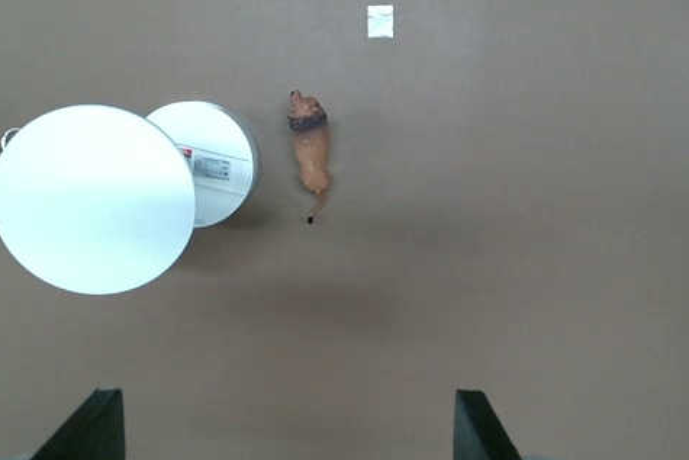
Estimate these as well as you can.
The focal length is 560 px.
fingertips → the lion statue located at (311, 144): 347 mm
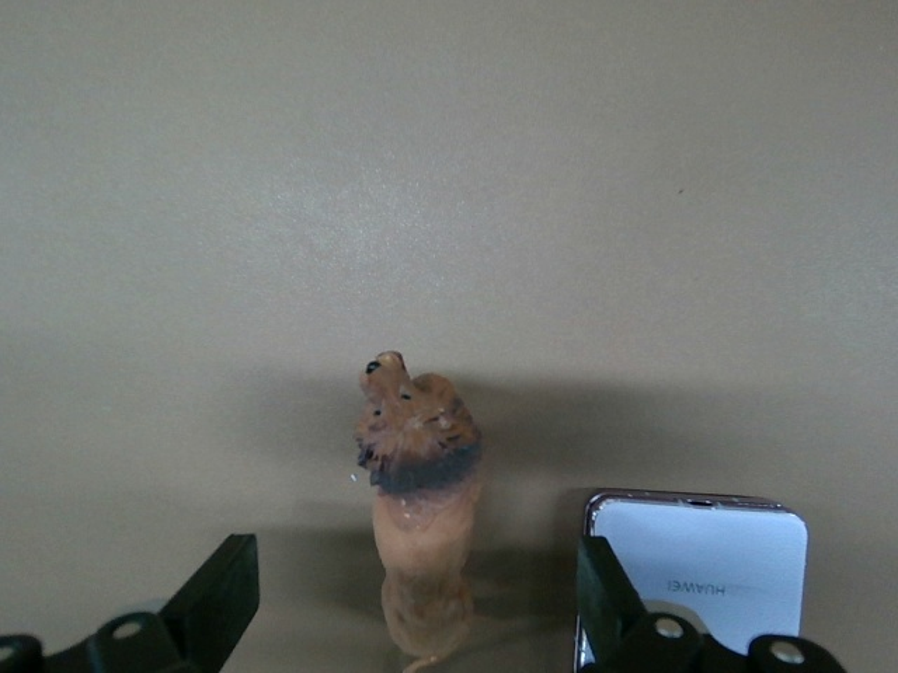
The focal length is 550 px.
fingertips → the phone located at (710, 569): 105 mm
